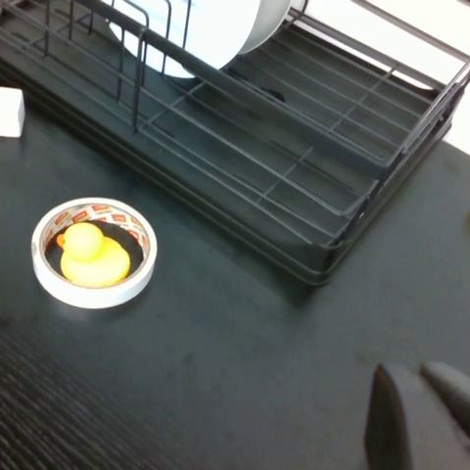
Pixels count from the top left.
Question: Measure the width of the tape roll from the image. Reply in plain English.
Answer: Best guess: 3.6 inches.

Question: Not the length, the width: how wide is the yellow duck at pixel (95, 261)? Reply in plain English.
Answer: 2.0 inches, roughly.

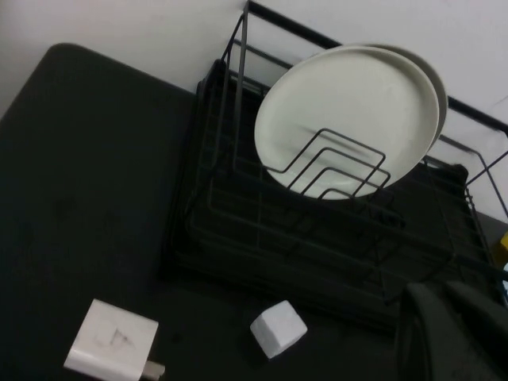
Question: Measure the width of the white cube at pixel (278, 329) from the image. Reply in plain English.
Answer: Best guess: 1.8 inches.

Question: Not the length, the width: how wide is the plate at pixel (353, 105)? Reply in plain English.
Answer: 7.9 inches, roughly.

